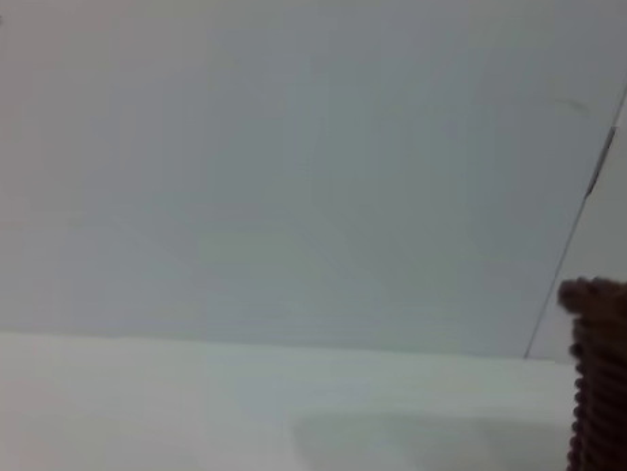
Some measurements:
Which lies at a shorter distance from the camera: point (414, 257) or point (301, 424)? Answer: point (301, 424)
What distance separates point (135, 191) from the camera? (Unit: mm) Answer: 406
How far is point (8, 104) from me, looking through this camera? (Unit: mm) Answer: 364
From where this photo was taken, how far away is point (12, 40)? (Unit: mm) Answer: 354
